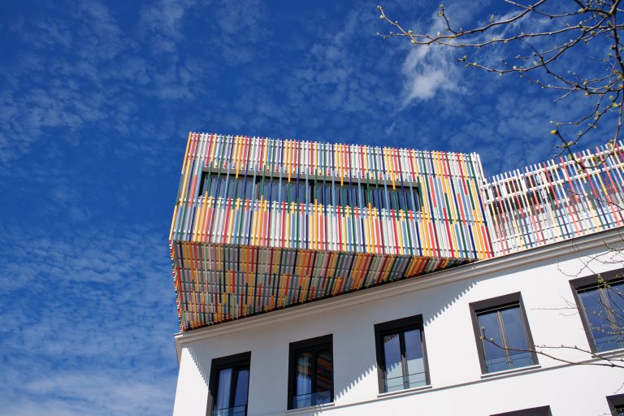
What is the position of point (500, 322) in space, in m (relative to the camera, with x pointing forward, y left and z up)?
(15.09, -5.13, -3.12)

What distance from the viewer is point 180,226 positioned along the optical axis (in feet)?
52.3

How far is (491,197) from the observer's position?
17.5m

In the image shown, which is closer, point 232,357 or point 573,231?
point 573,231

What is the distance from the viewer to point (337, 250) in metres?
16.0

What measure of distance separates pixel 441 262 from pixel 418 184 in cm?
287

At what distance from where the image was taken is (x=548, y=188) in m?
16.4

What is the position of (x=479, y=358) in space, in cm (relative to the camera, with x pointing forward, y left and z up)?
(1462, -441, -396)

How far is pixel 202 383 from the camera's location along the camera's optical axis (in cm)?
1808

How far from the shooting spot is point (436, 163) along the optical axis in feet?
60.5

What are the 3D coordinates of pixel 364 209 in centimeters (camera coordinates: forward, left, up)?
(1716, -162, -4)

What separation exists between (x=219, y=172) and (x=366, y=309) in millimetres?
6256

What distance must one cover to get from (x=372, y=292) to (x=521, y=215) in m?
4.97

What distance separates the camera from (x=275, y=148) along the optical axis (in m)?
18.3

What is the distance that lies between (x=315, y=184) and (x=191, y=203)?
394cm

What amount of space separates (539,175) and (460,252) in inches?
136

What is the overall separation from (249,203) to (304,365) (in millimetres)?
5312

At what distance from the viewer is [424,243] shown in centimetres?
1639

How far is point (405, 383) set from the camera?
15.4m
